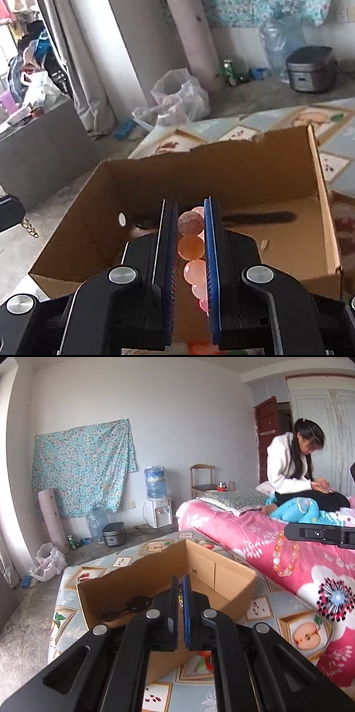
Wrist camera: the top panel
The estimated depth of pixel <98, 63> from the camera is one hundred ninety-five centimetres.
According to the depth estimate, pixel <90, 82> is one hundred ninety-nine centimetres from the camera.
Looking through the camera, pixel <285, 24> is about one hundred seventy-four centimetres away.
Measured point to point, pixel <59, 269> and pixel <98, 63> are one hundred eighty-two centimetres apart.
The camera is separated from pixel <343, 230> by thirty-five centimetres.
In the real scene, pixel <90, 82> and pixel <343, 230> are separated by one hundred ninety-one centimetres, point to point.
